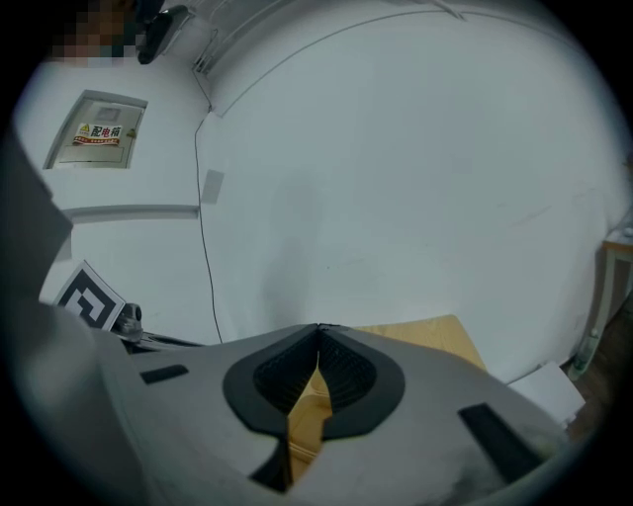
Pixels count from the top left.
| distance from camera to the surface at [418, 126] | 0.325 m |
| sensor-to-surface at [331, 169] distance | 0.467 m |
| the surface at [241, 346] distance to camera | 0.068 m |
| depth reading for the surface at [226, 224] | 0.736 m |
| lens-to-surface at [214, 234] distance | 0.760 m |
